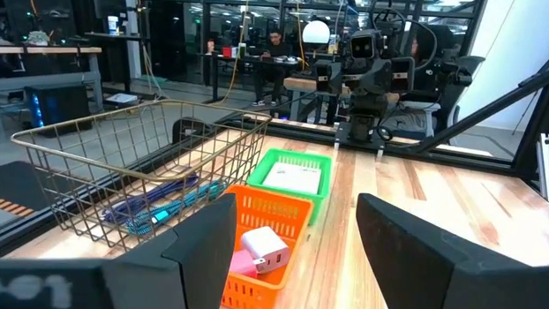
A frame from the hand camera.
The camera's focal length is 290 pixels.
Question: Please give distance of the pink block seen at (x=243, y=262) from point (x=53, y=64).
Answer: Around 3910 mm

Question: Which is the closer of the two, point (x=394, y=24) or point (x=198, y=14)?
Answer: Point (x=394, y=24)

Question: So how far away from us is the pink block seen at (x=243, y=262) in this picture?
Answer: Around 281 mm

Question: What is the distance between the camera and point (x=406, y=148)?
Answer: Around 718 mm

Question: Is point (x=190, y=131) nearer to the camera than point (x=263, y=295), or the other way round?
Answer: Point (x=263, y=295)

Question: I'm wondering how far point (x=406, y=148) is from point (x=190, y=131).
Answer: Around 542 mm

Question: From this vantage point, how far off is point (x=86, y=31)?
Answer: Around 3442 mm

